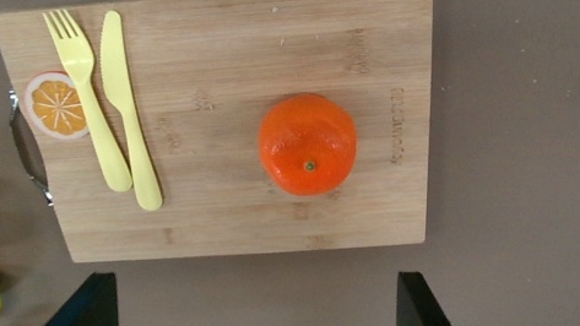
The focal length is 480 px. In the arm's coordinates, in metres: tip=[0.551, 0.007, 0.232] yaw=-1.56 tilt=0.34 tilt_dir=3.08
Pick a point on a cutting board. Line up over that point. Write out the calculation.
Cutting board: pixel (223, 48)
Where the gripper would land: (281, 63)
Gap right in the image ≈ -0.043 m
Gap up in the image ≈ 0.012 m
Image right, in the arm's axes = (cos(yaw), sin(yaw)) = (cos(-1.56), sin(-1.56)) = (0.011, -1.000)
Image up, in the arm's axes = (-sin(yaw), cos(yaw)) = (1.000, 0.011)
Move = gap right × image right + gap up × image up = -0.043 × (0.011, -1.000) + 0.012 × (1.000, 0.011) = (0.012, 0.043) m
New position = tip + move = (0.551, 0.007) + (0.012, 0.043) = (0.563, 0.050) m
Length of the move = √(0.012² + 0.043²) = 0.045 m
Lined up already (within 0.02 m)? 0.045 ≥ 0.02, so no
